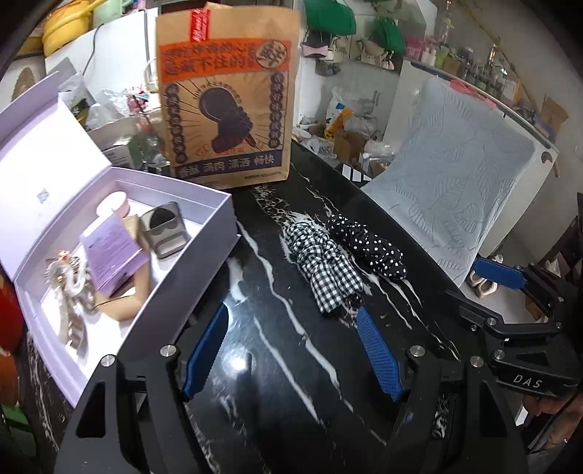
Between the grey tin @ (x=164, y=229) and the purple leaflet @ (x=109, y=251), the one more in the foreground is the purple leaflet.
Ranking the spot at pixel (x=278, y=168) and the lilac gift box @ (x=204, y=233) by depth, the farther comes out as the spot at pixel (x=278, y=168).
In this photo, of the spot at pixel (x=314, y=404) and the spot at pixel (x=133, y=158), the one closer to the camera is the spot at pixel (x=314, y=404).
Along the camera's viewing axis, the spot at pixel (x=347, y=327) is 18.2 cm out.
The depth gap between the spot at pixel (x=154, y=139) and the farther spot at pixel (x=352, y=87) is 140.5 cm.
